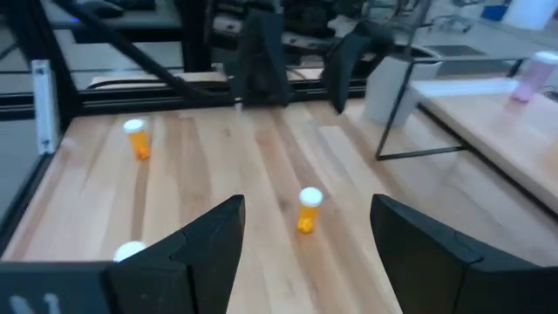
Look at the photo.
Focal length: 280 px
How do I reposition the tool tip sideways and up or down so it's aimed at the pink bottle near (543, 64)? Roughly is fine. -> Approximately 324mm right and 42mm up.
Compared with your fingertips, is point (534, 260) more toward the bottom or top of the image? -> Point (534, 260) is nearer the bottom of the image than the fingertips.
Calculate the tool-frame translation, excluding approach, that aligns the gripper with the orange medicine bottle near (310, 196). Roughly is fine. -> In the tool frame, pointing the fingers straight at the orange medicine bottle near (310, 196) calls for a shift of 23mm right and 104mm down.
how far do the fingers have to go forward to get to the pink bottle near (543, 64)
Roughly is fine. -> Roughly 283mm.
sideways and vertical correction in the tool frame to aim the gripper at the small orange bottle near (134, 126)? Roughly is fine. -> The sideways and vertical offset from the gripper's axis to the small orange bottle near (134, 126) is 232mm left and 46mm down.
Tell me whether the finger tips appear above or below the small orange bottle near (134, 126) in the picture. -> In the picture, the finger tips are below the small orange bottle near (134, 126).
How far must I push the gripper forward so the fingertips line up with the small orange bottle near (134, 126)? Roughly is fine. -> The small orange bottle near (134, 126) is 314mm ahead.
